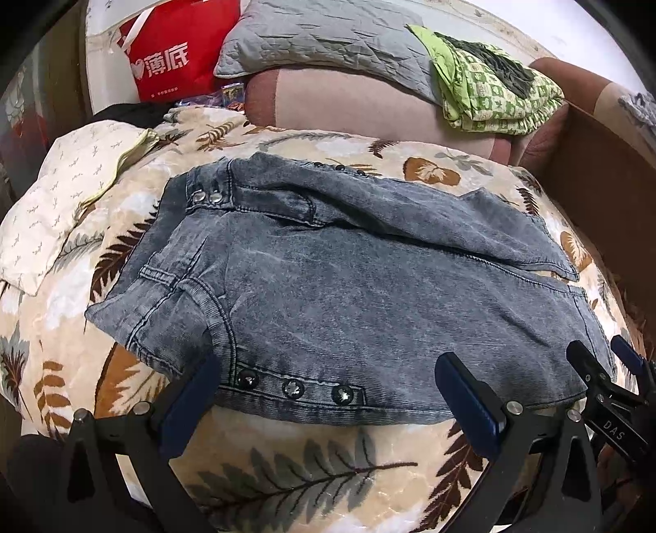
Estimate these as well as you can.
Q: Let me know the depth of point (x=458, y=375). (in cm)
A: 8.7 cm
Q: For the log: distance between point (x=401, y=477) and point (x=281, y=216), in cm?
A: 26.2 cm
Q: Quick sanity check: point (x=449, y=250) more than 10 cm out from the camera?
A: yes
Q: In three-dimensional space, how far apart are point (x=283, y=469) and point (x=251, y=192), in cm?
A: 26.6 cm
